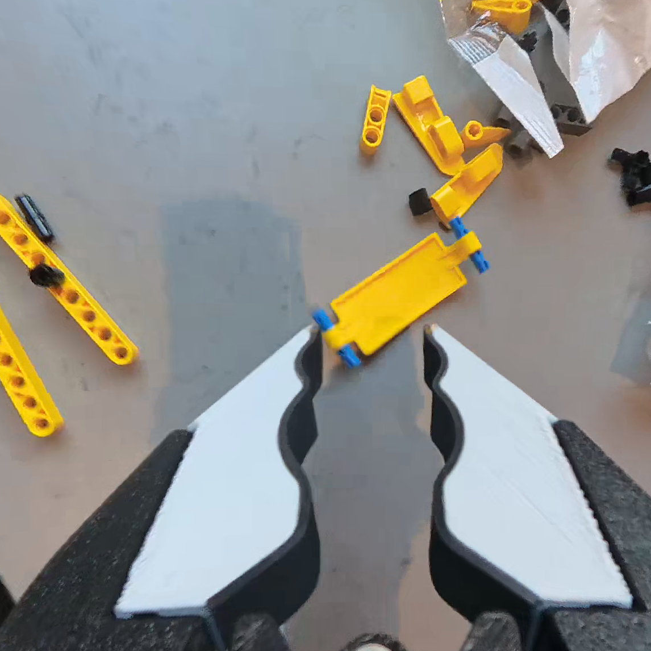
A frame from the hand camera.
The curved yellow panel at pixel x=399, y=293 appears at a camera distance of 0.183 metres.
A string stretched from the curved yellow panel at pixel x=399, y=293 to point x=360, y=577 would measure 0.117 metres.
From where the picture was taken, the small black pin at pixel x=45, y=275 is about 0.165 metres away.
Seen from the camera, of point x=639, y=516 and point x=337, y=635 the further one is point x=337, y=635.
The camera is separated from point x=46, y=220 by 0.181 metres.
